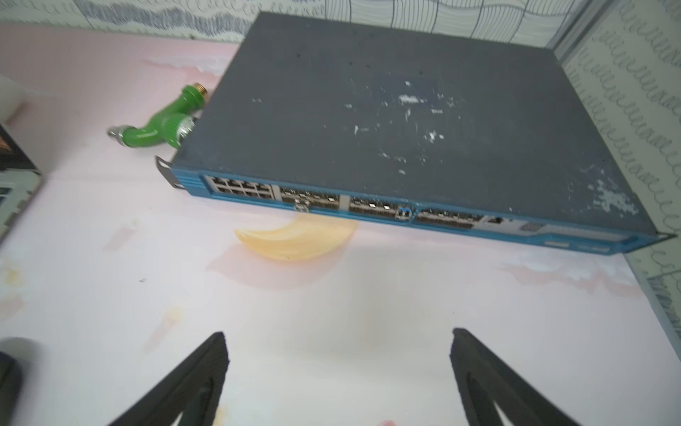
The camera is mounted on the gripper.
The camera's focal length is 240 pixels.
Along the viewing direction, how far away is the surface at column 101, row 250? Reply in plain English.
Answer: In camera coordinates, the surface at column 101, row 250 has a depth of 222 millimeters.
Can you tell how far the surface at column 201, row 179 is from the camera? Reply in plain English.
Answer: The distance from the camera to the surface at column 201, row 179 is 229 millimeters.
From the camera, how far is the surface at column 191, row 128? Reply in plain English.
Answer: The camera sees the surface at column 191, row 128 at a depth of 249 millimeters.
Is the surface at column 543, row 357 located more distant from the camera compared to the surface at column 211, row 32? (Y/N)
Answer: N
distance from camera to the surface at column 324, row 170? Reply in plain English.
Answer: Seen from the camera, the surface at column 324, row 170 lies at a depth of 227 millimeters.
